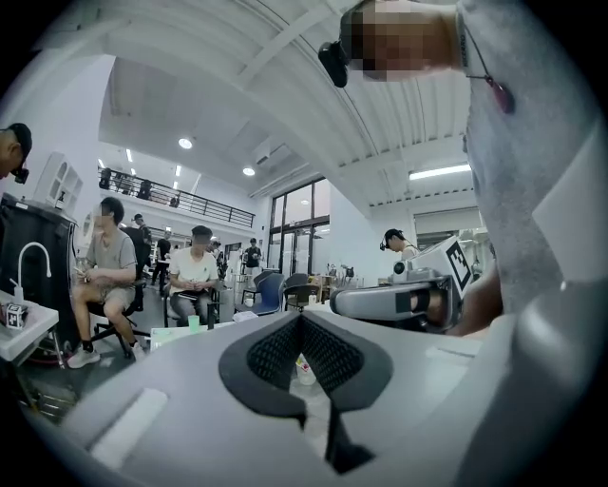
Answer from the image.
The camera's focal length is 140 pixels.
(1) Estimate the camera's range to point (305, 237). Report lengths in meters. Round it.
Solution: 5.45 m from the camera.
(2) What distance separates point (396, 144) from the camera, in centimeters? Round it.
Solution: Approximately 158 cm.
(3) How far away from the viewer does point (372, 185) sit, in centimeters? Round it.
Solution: That's 273 cm.
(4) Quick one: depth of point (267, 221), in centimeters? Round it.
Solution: 676 cm, roughly.
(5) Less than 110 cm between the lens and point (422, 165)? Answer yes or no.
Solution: no
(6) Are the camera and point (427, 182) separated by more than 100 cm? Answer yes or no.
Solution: yes
